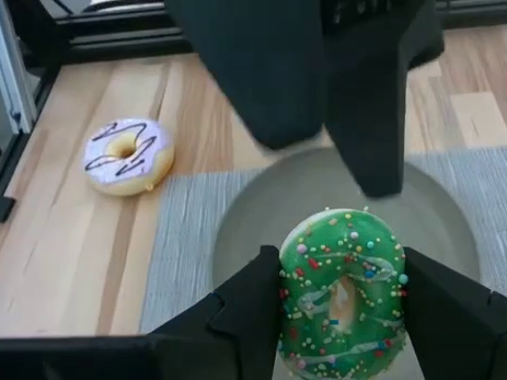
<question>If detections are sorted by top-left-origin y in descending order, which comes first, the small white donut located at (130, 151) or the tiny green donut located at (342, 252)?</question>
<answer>the tiny green donut</answer>
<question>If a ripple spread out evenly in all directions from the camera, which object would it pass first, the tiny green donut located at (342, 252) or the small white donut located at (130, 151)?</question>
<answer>the tiny green donut</answer>
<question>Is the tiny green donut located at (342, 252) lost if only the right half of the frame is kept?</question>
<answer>no</answer>
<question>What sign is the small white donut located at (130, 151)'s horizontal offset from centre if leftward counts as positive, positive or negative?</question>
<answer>positive</answer>
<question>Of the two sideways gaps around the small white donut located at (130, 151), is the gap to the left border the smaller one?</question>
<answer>yes</answer>
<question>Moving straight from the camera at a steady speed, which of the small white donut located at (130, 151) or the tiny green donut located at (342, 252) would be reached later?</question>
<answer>the small white donut</answer>
